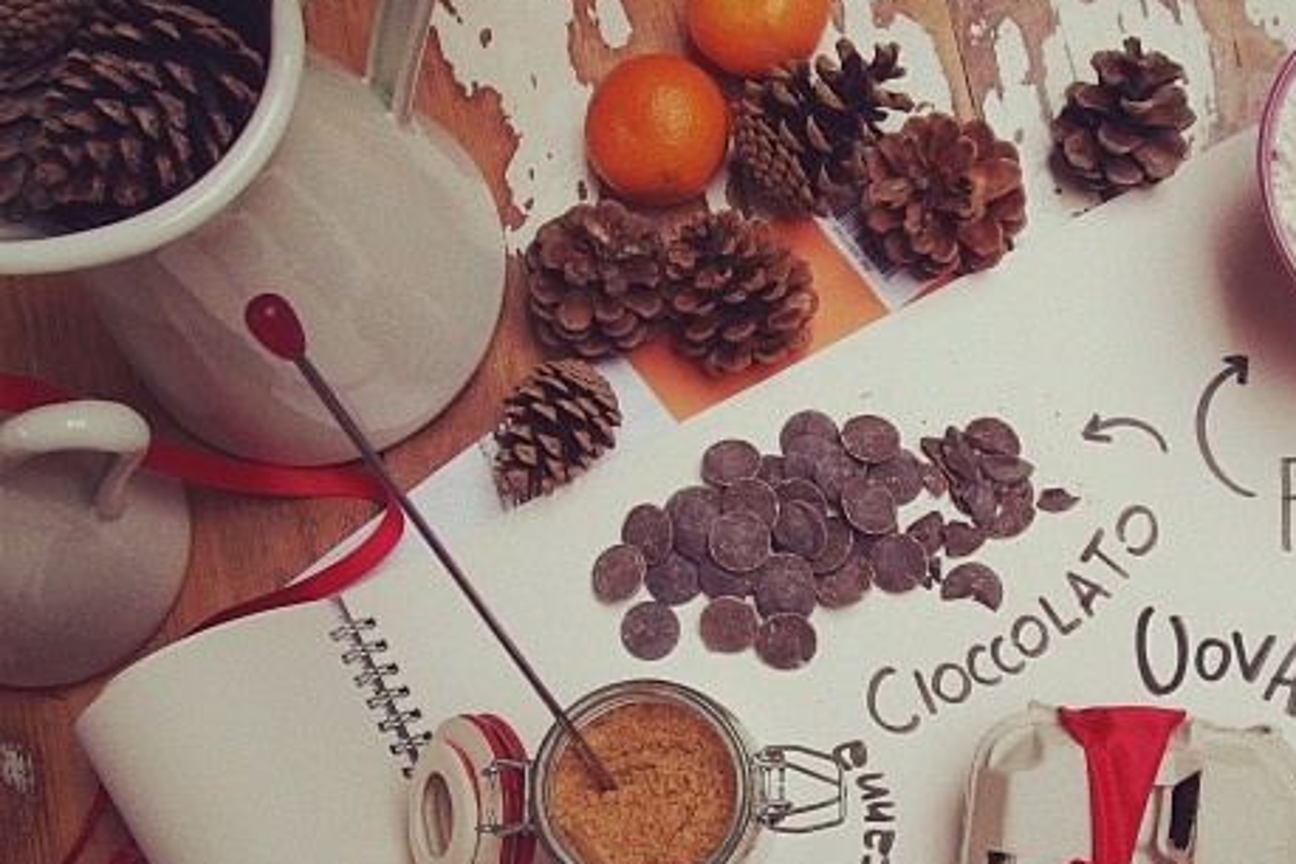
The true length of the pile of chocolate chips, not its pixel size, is 0.151 meters.
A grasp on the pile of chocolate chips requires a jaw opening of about 0.060 meters.
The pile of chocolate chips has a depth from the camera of 0.777 meters.
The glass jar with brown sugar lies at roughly 0.722 meters from the camera.
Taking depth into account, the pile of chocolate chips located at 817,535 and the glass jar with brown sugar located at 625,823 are 0.113 meters apart.
